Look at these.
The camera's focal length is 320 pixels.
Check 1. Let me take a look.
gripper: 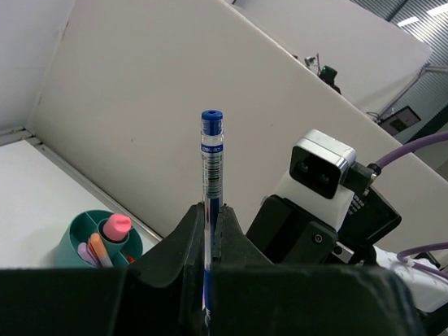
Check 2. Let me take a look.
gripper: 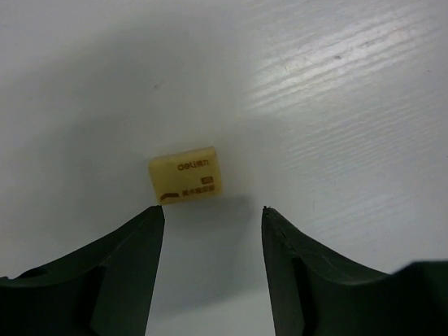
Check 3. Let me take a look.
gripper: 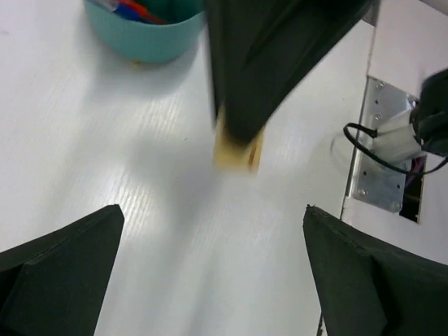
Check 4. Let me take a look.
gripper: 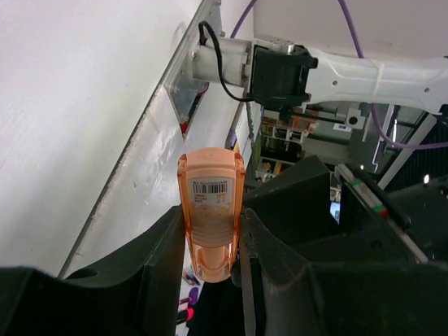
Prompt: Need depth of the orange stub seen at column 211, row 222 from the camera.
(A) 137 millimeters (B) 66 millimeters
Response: (A) 137 millimeters

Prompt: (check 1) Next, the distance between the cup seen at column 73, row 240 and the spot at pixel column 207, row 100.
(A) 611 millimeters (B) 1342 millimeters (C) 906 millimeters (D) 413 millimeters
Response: (D) 413 millimeters

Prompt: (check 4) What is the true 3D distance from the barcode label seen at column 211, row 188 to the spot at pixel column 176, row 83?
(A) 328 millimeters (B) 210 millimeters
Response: (A) 328 millimeters

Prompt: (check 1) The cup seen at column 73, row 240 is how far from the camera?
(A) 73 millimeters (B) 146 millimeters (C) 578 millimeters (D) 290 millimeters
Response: (C) 578 millimeters

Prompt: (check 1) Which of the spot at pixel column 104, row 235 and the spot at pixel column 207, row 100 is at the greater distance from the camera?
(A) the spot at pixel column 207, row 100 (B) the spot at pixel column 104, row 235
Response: (A) the spot at pixel column 207, row 100

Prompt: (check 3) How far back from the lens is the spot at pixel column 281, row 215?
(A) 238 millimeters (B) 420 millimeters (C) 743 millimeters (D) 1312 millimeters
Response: (B) 420 millimeters

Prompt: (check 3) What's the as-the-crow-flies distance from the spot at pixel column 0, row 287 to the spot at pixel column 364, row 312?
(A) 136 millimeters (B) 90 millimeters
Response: (B) 90 millimeters

